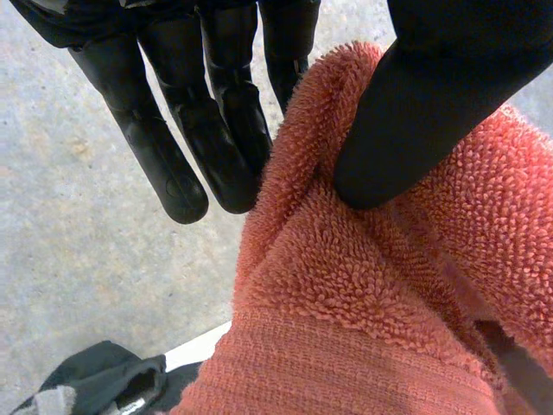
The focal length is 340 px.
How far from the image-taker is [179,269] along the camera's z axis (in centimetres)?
65.3

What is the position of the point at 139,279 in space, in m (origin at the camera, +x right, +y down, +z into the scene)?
(-0.258, 0.130, 0.632)

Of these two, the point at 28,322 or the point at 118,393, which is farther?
the point at 28,322

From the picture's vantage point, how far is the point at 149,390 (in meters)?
0.402

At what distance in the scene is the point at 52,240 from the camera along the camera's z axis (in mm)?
584

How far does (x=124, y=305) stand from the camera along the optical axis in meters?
0.627

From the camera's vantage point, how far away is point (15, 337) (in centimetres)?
57.6

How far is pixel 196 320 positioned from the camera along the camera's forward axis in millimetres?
669

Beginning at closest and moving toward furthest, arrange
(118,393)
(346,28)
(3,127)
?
(118,393) → (3,127) → (346,28)

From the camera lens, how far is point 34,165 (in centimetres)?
56.9

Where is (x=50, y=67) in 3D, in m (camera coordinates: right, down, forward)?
(-0.382, -0.240, 0.567)

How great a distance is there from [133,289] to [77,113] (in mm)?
328

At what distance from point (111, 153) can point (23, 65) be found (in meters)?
0.191

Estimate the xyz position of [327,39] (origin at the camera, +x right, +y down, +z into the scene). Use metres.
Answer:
(0.107, -0.363, 0.716)

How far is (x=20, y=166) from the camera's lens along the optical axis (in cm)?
56.3

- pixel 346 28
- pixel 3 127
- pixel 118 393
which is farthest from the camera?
pixel 346 28

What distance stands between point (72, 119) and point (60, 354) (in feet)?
1.361

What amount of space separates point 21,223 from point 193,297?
0.323 m

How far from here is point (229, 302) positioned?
2.255 feet

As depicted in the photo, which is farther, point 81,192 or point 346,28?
point 346,28

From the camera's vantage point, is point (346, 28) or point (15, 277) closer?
point (15, 277)

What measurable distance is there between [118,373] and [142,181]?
0.330m

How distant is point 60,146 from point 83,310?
0.293 meters
